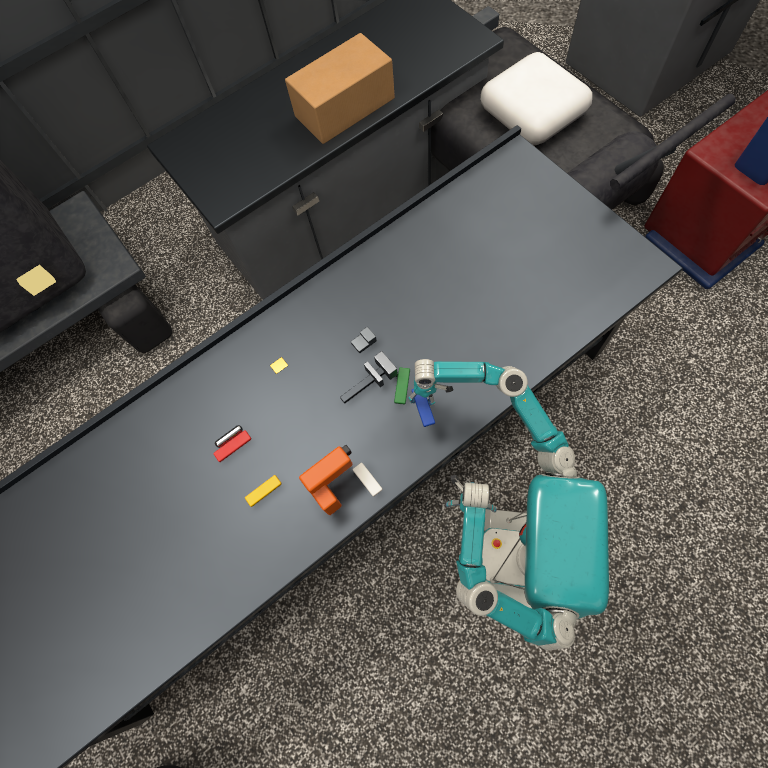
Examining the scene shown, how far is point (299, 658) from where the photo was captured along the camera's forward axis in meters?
2.641

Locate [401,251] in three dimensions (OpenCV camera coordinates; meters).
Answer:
(0.076, -0.577, 2.415)

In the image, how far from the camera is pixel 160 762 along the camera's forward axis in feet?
8.293

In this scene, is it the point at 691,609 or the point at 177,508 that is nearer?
the point at 177,508

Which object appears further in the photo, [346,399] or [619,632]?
[619,632]

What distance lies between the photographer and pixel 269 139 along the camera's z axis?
2751mm

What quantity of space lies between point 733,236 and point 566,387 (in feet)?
3.732

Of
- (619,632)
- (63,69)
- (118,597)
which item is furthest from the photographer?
(63,69)

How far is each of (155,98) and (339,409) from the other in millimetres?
2540

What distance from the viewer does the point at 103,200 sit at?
3.691 m

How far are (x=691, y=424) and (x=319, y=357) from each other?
2006 millimetres

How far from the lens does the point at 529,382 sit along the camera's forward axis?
214.9 centimetres

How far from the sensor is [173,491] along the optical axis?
210.1cm

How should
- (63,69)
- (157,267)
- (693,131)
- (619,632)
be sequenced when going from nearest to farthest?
(693,131) < (619,632) < (63,69) < (157,267)

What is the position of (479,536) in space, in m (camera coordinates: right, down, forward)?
(0.267, 0.426, 1.551)

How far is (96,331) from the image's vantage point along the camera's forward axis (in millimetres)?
3395

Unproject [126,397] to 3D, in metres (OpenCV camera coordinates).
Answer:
(-1.031, 0.054, 2.221)

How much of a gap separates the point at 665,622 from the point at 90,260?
134.03 inches

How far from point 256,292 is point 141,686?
2.209 metres

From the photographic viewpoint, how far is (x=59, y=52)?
2900 millimetres

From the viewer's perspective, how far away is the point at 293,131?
275.8 cm

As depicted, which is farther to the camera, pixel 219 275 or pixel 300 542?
pixel 219 275

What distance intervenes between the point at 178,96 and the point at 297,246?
1355mm
